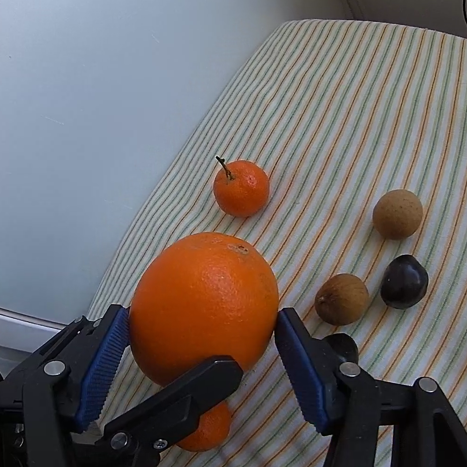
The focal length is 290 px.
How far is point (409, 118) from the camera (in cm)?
13.5
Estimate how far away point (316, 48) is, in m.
0.20
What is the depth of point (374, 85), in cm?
15.8
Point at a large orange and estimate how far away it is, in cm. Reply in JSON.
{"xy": [205, 298], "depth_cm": 9.4}
